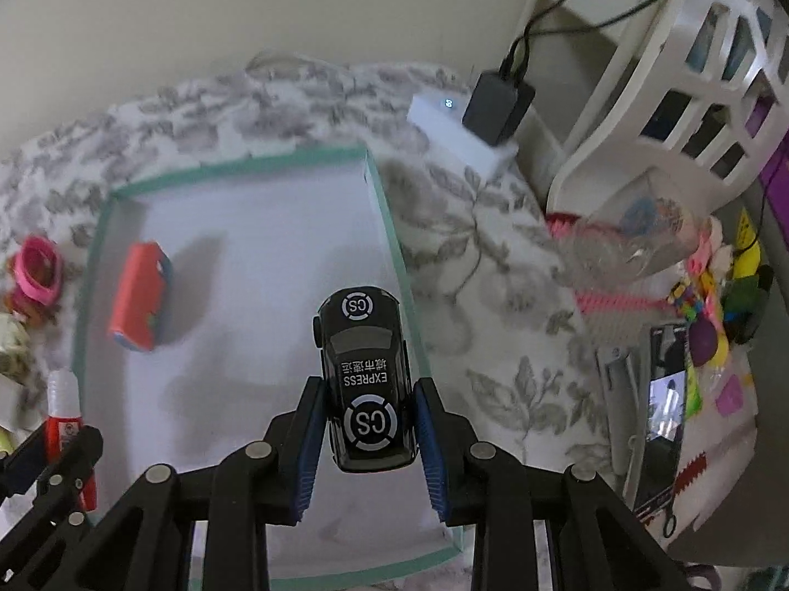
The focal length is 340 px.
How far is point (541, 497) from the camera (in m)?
0.06
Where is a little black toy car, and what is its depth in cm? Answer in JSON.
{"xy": [364, 378], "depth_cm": 11.0}
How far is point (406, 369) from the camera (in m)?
0.12
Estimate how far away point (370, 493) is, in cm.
17.6
